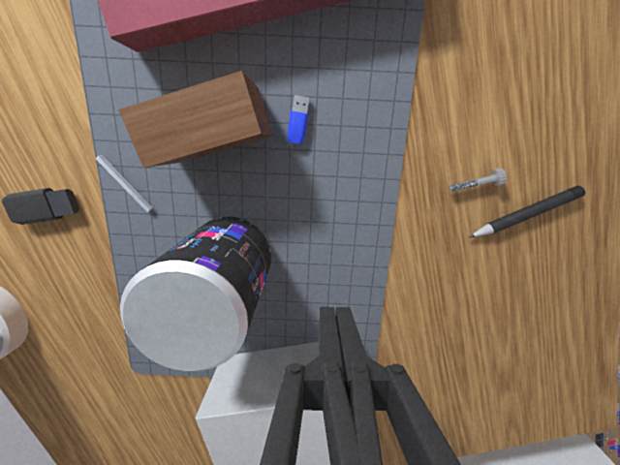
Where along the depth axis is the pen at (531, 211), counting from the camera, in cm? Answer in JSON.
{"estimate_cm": 24.6}
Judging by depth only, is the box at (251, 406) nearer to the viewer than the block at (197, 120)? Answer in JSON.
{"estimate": false}
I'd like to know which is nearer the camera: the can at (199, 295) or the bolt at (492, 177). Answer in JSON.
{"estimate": "can"}
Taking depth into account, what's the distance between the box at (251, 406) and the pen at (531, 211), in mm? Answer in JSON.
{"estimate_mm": 286}
